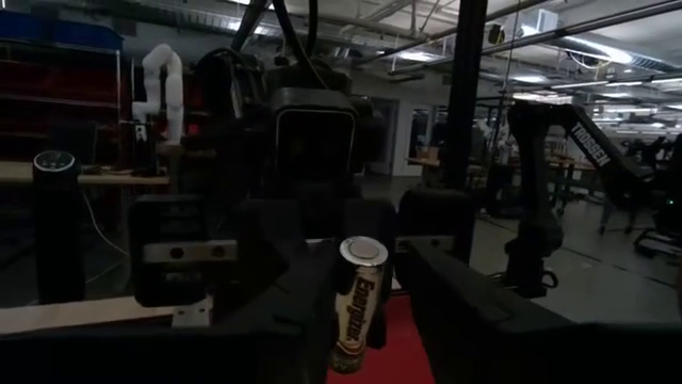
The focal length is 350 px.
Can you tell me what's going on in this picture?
A gripper's dark fingers are around an Energizer battery above a red surface, with robot arms and workbenches in the background.
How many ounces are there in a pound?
There are 16 ounces in a pound.
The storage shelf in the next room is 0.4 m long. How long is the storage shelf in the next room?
0.4 m
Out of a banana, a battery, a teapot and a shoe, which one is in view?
Battery
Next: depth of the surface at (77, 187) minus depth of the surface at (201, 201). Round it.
Roughly 1.1 meters.
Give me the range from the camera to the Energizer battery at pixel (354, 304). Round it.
Roughly 0.1 meters.
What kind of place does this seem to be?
It looks like a robotics lab or workshop with a high ceiling and exposed pipes.
